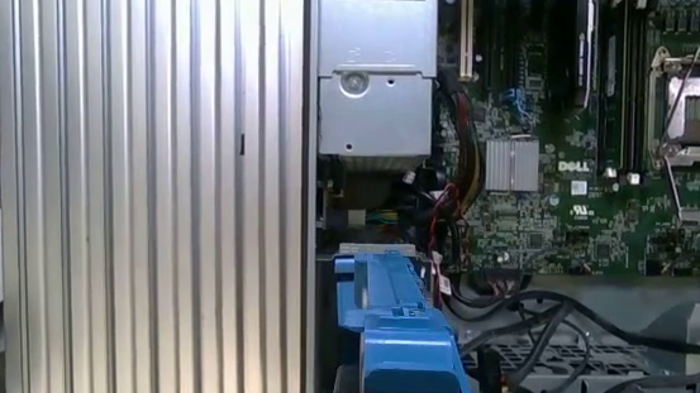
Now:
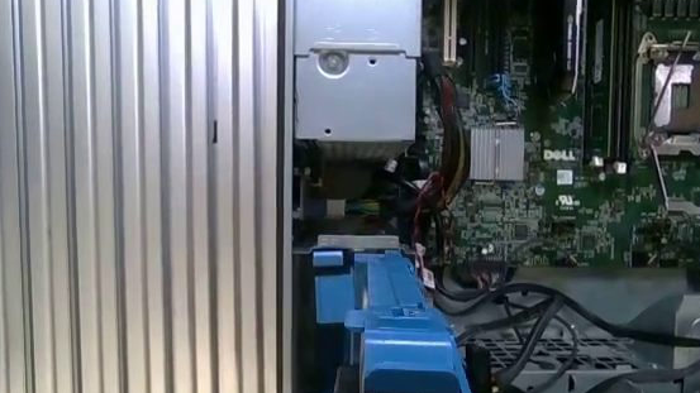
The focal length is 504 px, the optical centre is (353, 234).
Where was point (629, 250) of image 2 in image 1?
[643, 259]
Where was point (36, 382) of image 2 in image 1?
[74, 380]
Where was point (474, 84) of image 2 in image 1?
[489, 98]
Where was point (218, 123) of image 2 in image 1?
[245, 136]
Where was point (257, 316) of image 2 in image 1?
[281, 320]
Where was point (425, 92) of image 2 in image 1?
[442, 106]
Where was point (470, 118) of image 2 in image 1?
[485, 130]
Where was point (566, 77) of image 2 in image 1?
[578, 92]
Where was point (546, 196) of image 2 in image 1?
[560, 206]
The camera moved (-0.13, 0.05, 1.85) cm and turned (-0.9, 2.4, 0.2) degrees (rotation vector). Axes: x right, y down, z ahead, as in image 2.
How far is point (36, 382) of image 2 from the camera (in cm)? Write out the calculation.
In image 1: (74, 380)
Lens distortion: small
Corrected for the turn = (74, 380) rotated by (0.9, -2.4, -0.2) degrees = (48, 376)
Parallax in x = 48 − 36 = 12 px
Pixels from centre = 48 − 353 = -305 px
Depth = (focal length × move right − pixels from centre × move ahead) / parallax = (504 × (-0.13) − (-305) × 1.85) / 12 = (-65.52 − (-564.25)) / 12 = 498.73 / 12 = 41.6 cm
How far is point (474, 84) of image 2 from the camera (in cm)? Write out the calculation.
In image 1: (489, 98)
Lens distortion: small
Corrected for the turn = (489, 98) rotated by (0.9, -2.4, -0.2) degrees = (467, 90)
Parallax in x = 467 − 474 = -7 px, too small to triangulate
Estimated depth ≈ 40.2 cm
